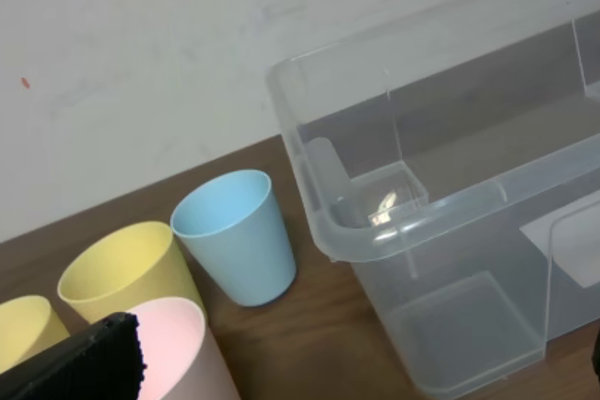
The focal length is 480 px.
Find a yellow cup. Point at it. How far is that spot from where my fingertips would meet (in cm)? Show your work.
Where the fingertips would meet: pixel (353, 335), depth ≈ 9.5 cm
Yellow cup: pixel (135, 248), depth ≈ 34.7 cm
Ahead = object depth − fingertip depth = 34.7 − 9.5 = 25.2 cm
Right of the fingertips ≈ -16.2 cm
Down from the fingertips ≈ 2.6 cm
Distance = √(ahead² + right² + down²) = √(25.2² + (-16.2)² + 2.6²) = 30.1 cm
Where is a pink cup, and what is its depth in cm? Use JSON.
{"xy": [189, 399], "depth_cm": 21.9}
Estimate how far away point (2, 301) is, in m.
0.474
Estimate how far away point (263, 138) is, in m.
0.620
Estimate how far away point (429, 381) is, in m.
0.258
